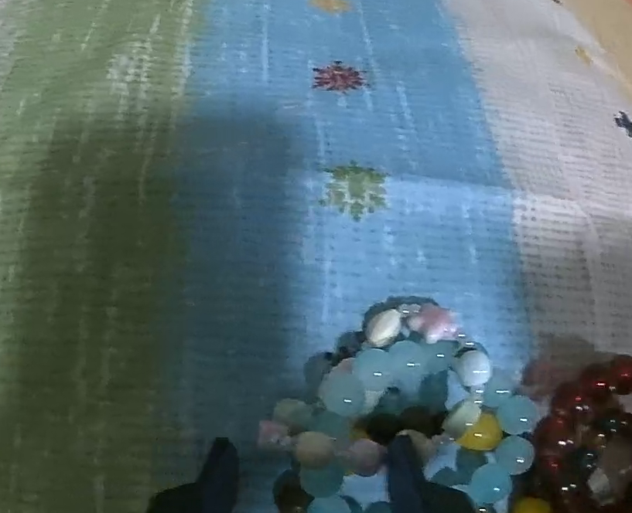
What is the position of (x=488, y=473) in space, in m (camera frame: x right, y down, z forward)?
(0.051, 0.062, 0.121)

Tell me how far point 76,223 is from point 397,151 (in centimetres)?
10.9

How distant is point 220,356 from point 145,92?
3.98 inches

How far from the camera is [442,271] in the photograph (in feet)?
0.486

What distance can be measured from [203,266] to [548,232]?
0.122m

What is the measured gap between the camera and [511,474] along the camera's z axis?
12.1 cm

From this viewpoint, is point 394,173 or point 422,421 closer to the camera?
point 422,421

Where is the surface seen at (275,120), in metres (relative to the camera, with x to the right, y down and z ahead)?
(-0.014, -0.048, 0.162)

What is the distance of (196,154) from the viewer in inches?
5.97

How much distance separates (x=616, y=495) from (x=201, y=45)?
0.227 metres

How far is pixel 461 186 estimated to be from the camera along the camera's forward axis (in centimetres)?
16.2

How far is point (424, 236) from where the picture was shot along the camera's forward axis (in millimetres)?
153

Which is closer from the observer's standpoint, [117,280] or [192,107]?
[117,280]

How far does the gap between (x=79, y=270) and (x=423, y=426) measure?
110mm

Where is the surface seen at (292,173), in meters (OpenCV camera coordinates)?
(-0.007, -0.027, 0.154)

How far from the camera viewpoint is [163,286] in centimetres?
13.2

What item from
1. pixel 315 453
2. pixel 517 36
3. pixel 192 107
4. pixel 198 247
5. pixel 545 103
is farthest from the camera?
pixel 517 36

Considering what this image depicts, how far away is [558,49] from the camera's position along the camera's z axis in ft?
0.714

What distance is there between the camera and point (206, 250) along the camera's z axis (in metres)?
0.138

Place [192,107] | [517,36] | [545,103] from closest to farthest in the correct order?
[192,107] → [545,103] → [517,36]

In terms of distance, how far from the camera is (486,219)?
0.159m

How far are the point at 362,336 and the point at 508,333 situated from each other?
4.9cm

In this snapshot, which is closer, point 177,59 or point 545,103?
point 177,59
